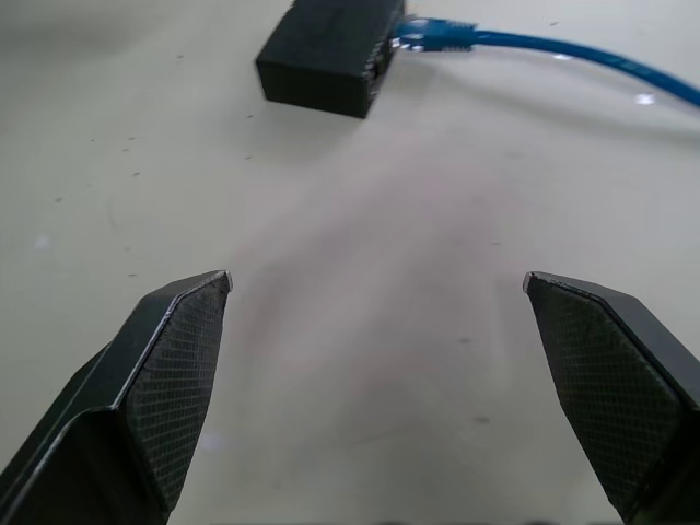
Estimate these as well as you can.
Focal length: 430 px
Question: Nearer to camera: the surface at (585, 327), or the surface at (298, 123)?
Answer: The surface at (585, 327).

Question: Nearer to camera: the surface at (444, 97), or the surface at (592, 368)?
Answer: The surface at (592, 368).

Question: Nearer to camera: the surface at (368, 39), or the surface at (176, 356)?
Answer: The surface at (176, 356).

Question: Estimate the distance that separates the surface at (176, 356) and the surface at (585, 327). No need to be exact.
Answer: 72 mm.

Question: Give me the direct distance from the surface at (368, 39) to the surface at (444, 97). No need to be exact.
Answer: 34 mm.

